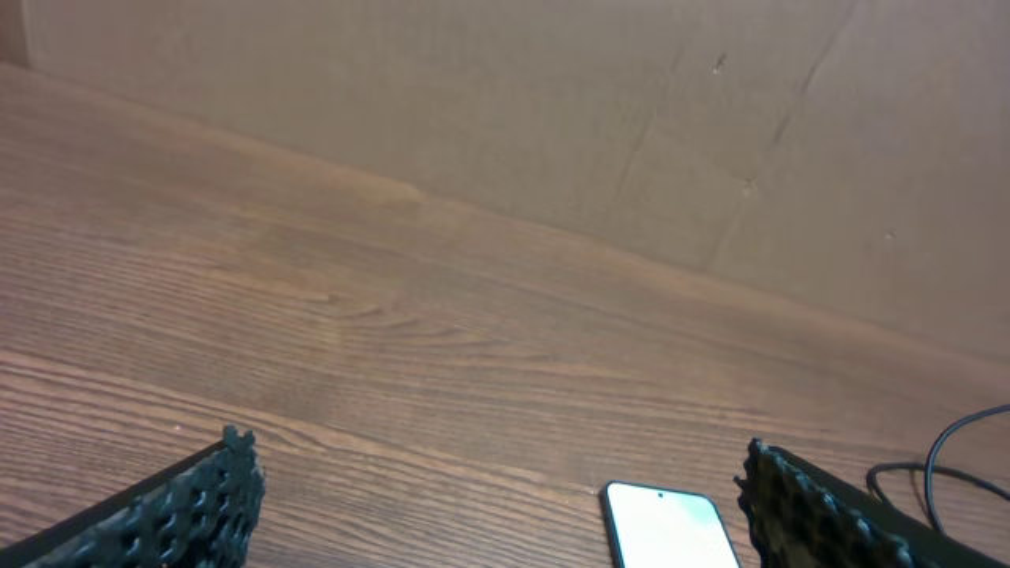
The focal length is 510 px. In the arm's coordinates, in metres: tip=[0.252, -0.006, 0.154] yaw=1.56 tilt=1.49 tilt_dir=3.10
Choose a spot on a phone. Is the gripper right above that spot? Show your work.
Phone: pixel (665, 521)
Spot straight below the gripper: below the picture
Error right in the picture: about 0.150 m
Error up in the picture: about 0.120 m
Picture right, in the arm's axes = (cos(yaw), sin(yaw)) = (cos(1.56), sin(1.56)) = (0.011, 1.000)
Picture up, in the arm's axes = (-sin(yaw), cos(yaw)) = (-1.000, 0.011)
Move = error right * picture right + error up * picture up = 0.150 * (0.011, 1.000) + 0.120 * (-1.000, 0.011) = (-0.118, 0.151) m
Goal = tip + move = (0.252, -0.006) + (-0.118, 0.151) = (0.134, 0.145) m
Length of the move = sqrt((-0.118)^2 + 0.151^2) = 0.192 m
Lined up (within 0.02 m)? 0.192 >= 0.02, so no
